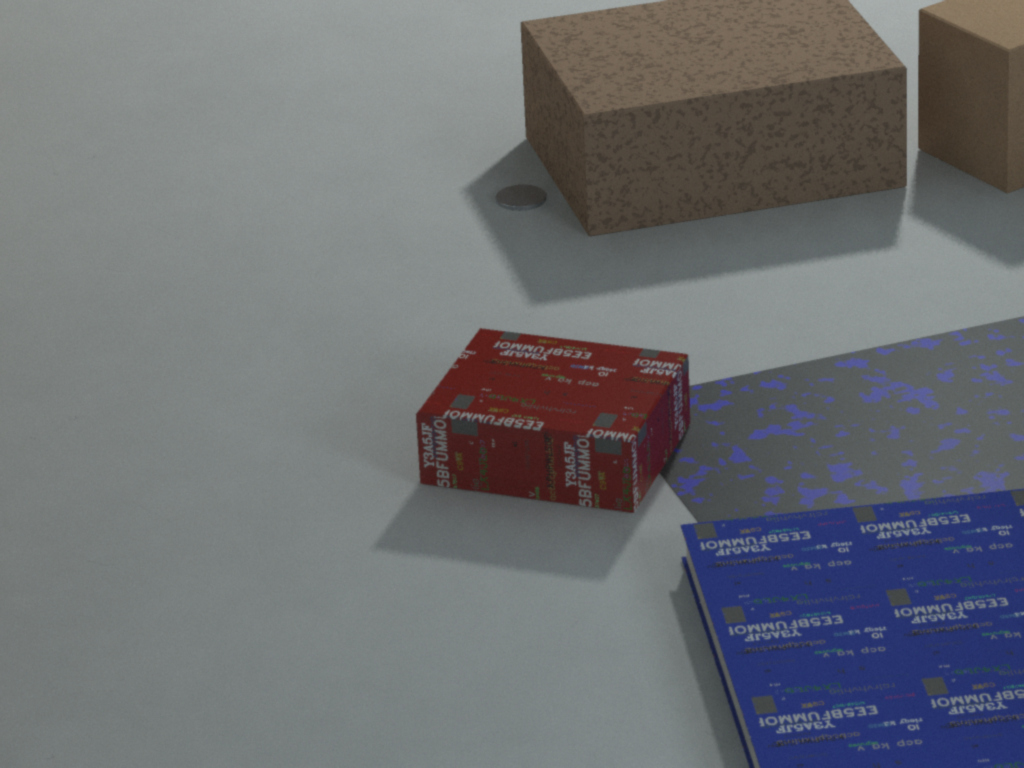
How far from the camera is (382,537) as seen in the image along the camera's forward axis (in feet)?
4.837

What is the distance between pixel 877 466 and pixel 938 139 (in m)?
0.260

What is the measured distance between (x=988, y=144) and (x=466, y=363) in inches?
11.36

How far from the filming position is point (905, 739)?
1.319m

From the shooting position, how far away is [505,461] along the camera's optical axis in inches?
58.56

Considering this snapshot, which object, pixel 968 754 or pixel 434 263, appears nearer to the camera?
pixel 968 754

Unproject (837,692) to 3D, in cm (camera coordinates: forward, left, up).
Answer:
(134.5, -10.6, -10.1)

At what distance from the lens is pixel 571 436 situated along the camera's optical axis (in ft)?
4.832

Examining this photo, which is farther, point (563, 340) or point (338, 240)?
point (338, 240)

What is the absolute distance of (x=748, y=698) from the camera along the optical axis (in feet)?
4.411

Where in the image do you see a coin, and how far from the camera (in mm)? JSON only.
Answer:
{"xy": [521, 197], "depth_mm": 1708}

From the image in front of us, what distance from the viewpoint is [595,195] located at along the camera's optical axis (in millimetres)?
1669

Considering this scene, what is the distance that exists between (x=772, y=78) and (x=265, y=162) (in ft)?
0.744

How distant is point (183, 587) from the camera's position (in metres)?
1.450

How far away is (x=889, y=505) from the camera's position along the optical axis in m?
1.449

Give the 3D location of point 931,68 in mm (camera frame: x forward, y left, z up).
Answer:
(1710, -174, 131)

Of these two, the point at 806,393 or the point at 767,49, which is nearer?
the point at 806,393

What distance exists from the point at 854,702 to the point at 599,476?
174 mm
